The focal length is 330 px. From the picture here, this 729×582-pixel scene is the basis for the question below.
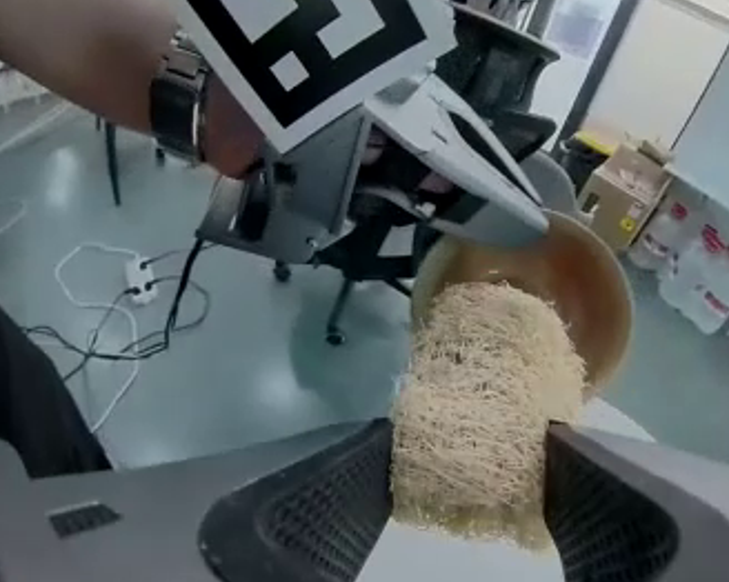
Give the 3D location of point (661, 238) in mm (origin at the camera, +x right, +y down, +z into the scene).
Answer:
(2045, -335, 1720)

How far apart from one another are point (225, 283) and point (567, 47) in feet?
10.78

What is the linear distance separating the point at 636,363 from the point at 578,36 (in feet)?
9.38

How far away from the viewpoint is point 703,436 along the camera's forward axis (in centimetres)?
99.3

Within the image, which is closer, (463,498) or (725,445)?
(463,498)

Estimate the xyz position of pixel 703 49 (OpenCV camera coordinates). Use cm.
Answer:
(250.4, -191.0, 131.6)

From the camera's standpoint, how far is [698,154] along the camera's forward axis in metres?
1.55

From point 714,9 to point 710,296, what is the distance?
7.707 feet

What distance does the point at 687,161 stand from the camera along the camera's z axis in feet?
5.39

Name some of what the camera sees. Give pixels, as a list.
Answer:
- scrubber (472, 403)

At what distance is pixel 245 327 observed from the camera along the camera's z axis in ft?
4.14

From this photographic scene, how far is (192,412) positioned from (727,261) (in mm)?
2811

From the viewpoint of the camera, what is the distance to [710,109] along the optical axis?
1362 millimetres

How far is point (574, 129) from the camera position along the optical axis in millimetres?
2469

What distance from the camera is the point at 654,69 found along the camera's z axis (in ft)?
5.60

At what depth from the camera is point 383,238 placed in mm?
912

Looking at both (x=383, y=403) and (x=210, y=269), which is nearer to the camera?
(x=383, y=403)

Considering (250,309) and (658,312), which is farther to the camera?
(658,312)
